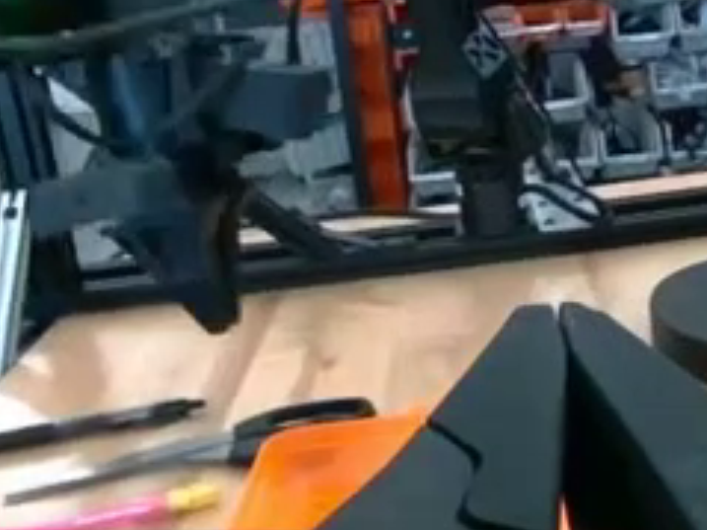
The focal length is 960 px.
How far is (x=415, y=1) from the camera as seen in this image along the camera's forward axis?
682mm

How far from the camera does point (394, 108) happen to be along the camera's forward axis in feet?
8.203

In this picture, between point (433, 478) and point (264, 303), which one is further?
point (264, 303)

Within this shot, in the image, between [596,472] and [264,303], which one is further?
[264,303]

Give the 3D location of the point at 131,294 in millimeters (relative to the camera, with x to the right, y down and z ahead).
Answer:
(-177, 22, 811)

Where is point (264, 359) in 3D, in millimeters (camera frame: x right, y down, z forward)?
(-57, 62, 665)

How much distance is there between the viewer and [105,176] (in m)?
0.428

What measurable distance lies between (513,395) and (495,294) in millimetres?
628

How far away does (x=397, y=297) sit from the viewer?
2.392 ft

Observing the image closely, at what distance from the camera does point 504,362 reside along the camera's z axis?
8.8 centimetres

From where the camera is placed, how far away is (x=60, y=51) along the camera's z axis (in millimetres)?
423

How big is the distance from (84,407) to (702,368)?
0.384 m

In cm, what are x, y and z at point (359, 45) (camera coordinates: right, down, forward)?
(2.1, -58.3, 252.4)

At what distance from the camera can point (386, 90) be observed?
249.7cm

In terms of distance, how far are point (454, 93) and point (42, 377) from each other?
35.3 cm

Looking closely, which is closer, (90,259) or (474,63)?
(474,63)

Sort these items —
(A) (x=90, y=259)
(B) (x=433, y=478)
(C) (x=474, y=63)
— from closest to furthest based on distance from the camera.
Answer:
(B) (x=433, y=478)
(C) (x=474, y=63)
(A) (x=90, y=259)

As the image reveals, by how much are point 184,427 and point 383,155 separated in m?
2.010

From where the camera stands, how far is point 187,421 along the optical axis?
59.5cm

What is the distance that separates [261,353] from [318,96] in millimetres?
252

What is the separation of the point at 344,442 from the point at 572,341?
1.430 feet

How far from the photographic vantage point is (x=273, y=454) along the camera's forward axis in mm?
518

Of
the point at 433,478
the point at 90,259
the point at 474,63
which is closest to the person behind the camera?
the point at 433,478
